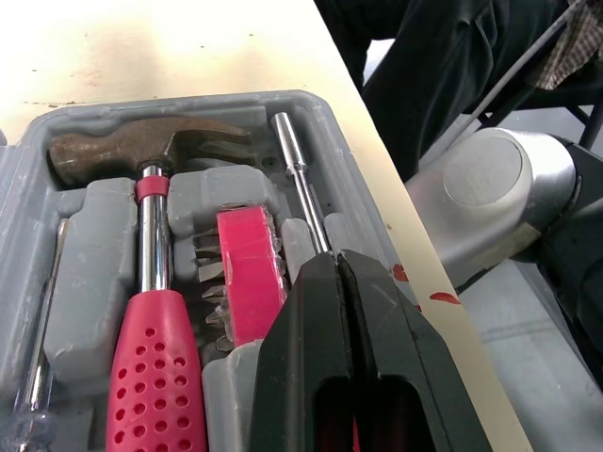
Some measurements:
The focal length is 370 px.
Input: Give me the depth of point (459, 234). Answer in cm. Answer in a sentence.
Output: From the viewpoint of this photo, point (459, 234) is 27.0 centimeters away.
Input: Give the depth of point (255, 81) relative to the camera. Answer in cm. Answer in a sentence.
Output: In this image, the depth of point (255, 81) is roughly 19.5 centimeters.
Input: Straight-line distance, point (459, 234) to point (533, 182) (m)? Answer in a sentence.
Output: The Euclidean distance from point (459, 234) to point (533, 182) measures 0.060 meters.
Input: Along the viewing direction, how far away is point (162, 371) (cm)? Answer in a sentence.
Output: Seen from the camera, point (162, 371) lies at a depth of 8.8 centimeters.
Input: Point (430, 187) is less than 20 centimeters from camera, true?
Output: Nope.
